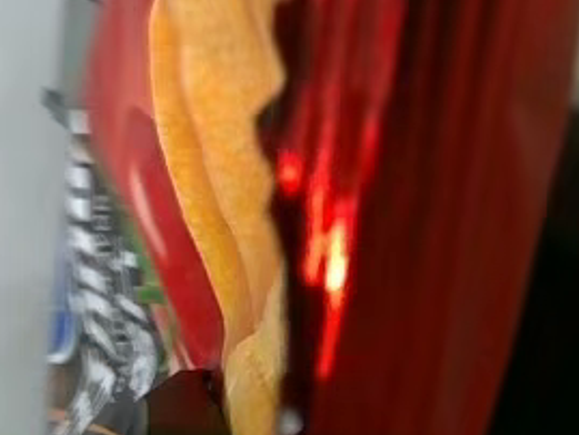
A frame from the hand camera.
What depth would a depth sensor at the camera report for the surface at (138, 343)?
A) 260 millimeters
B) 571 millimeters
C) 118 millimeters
C) 118 millimeters

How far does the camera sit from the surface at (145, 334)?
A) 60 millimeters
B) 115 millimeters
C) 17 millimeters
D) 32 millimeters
B) 115 millimeters

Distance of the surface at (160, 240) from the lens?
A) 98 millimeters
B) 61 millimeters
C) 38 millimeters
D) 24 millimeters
A) 98 millimeters

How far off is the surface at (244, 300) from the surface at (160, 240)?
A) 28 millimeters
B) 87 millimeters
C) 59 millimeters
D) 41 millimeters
A) 28 millimeters

